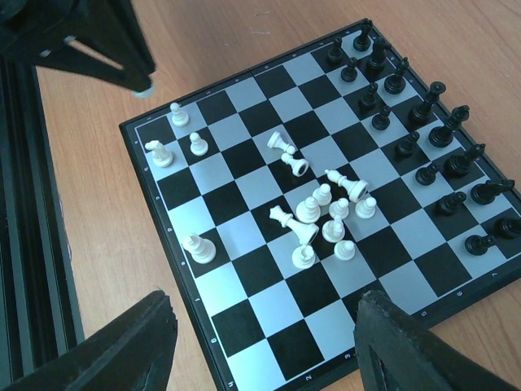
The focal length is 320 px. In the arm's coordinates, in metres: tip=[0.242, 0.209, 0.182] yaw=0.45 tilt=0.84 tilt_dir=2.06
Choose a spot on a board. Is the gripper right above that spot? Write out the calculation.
Board: at (273, 322)
Going straight down, the gripper lands at: (273, 318)
Offset right in the image ≈ 0.000 m
Offset up in the image ≈ -0.002 m
Image right, in the arm's axes = (cos(yaw), sin(yaw)) = (cos(0.45), sin(0.45)) = (0.900, 0.435)
Image up, in the arm's axes = (-sin(yaw), cos(yaw)) = (-0.435, 0.900)
Move = offset right × image right + offset up × image up = 0.000 × (0.900, 0.435) + (-0.002) × (-0.435, 0.900) = (0.001, -0.002) m
Target = tip + move = (0.242, 0.209) + (0.001, -0.002) = (0.243, 0.207) m
Distance to move = √(0.001² + (-0.002)²) = 0.002 m
Lined up (within 0.02 m)? 0.002 < 0.02, so yes
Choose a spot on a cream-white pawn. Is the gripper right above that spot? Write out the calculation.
Cream-white pawn: at (161, 156)
Going straight down, the gripper lands at: (273, 318)
Offset right in the image ≈ -0.098 m
Offset up in the image ≈ 0.133 m
Image right, in the arm's axes = (cos(yaw), sin(yaw)) = (cos(0.45), sin(0.45)) = (0.900, 0.435)
Image up, in the arm's axes = (-sin(yaw), cos(yaw)) = (-0.435, 0.900)
Move = offset right × image right + offset up × image up = -0.098 × (0.900, 0.435) + 0.133 × (-0.435, 0.900) = (-0.146, 0.077) m
Target = tip + move = (0.242, 0.209) + (-0.146, 0.077) = (0.096, 0.286) m
Distance to move = √((-0.146)² + 0.077²) = 0.165 m
Lined up (within 0.02 m)? 0.165 ≥ 0.02, so no
